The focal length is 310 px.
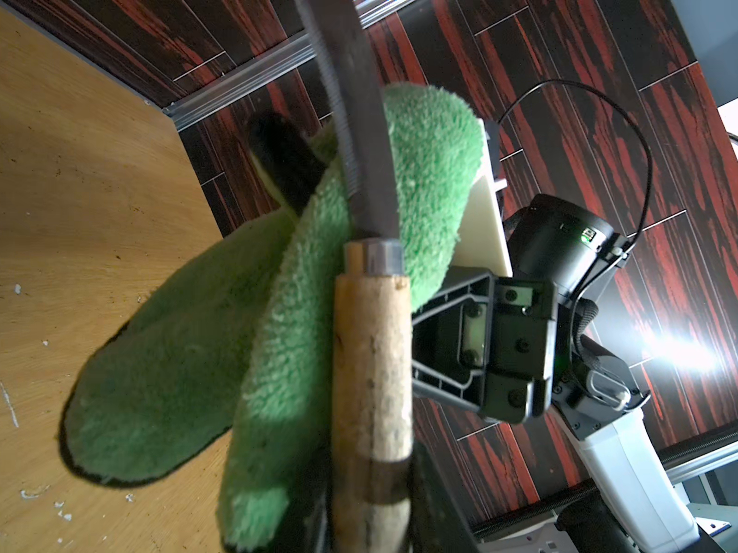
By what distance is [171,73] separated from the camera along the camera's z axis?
544 mm

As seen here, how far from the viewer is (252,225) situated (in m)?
0.10

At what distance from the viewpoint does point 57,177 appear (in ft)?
1.05

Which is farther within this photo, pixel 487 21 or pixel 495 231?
pixel 487 21

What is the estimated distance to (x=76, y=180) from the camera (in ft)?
1.11

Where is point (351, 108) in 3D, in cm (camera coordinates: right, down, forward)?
(-0.4, -3.2, 6.3)

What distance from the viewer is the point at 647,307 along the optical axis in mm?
599

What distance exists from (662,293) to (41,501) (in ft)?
2.89

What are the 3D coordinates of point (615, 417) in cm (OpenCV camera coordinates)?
(20.4, 11.0, 25.8)

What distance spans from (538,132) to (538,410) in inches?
23.63

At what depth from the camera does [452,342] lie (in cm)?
15.3

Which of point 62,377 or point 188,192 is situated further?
point 188,192

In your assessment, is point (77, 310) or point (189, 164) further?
point (189, 164)

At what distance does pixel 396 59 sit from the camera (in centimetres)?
61.2

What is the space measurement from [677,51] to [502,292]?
75.8cm

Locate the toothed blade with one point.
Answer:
[364, 158]

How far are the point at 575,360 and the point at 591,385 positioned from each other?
2.3cm

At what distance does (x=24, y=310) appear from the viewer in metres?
0.24
